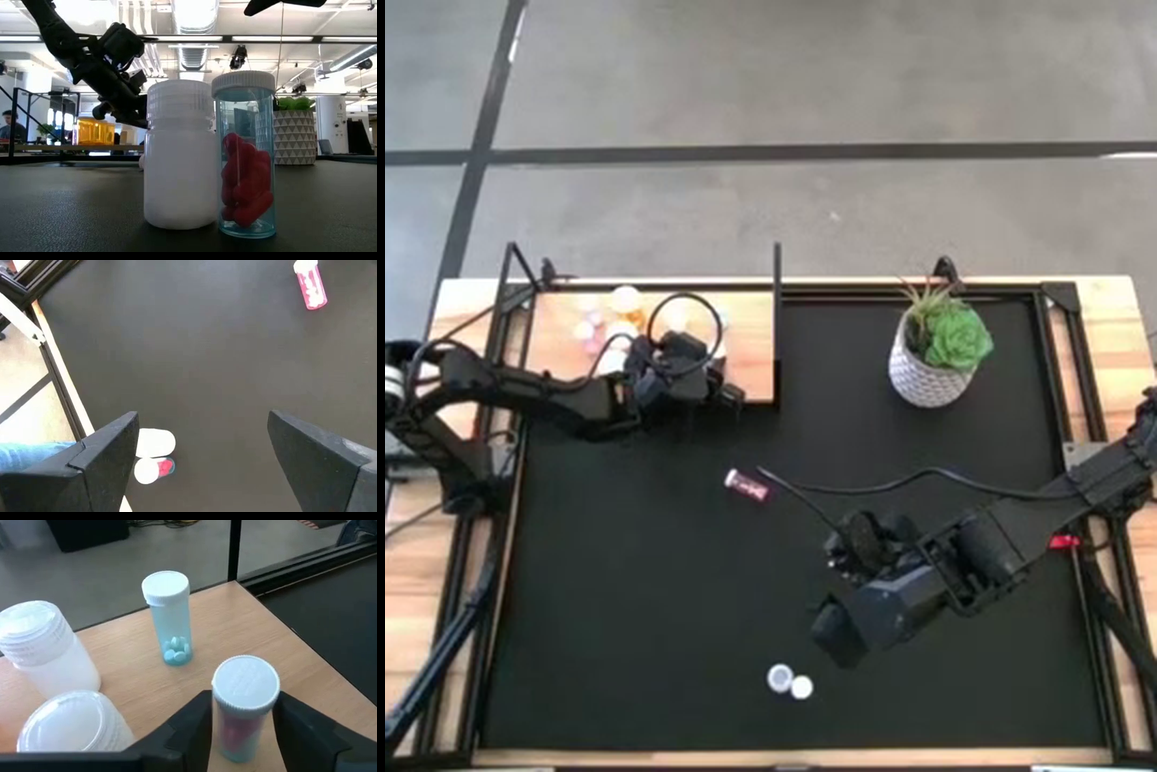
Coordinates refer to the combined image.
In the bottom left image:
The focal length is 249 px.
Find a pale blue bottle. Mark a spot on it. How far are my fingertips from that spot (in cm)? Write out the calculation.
Where the fingertips would meet: pixel (244, 701), depth: about 11.0 cm
Pale blue bottle: pixel (170, 617), depth: about 14.8 cm
Forward = object depth - fingertip depth = 14.8 - 11.0 = 3.8 cm
Right of the fingertips: about -4.0 cm
Down from the fingertips: about -4.3 cm
Distance = sqrt(forward^2 + right^2 + down^2) = sqrt(3.8^2 + (-4.0)^2 + (-4.3)^2) = 7.0 cm
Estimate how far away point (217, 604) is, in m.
0.227
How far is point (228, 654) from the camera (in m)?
0.188
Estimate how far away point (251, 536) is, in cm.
230.5
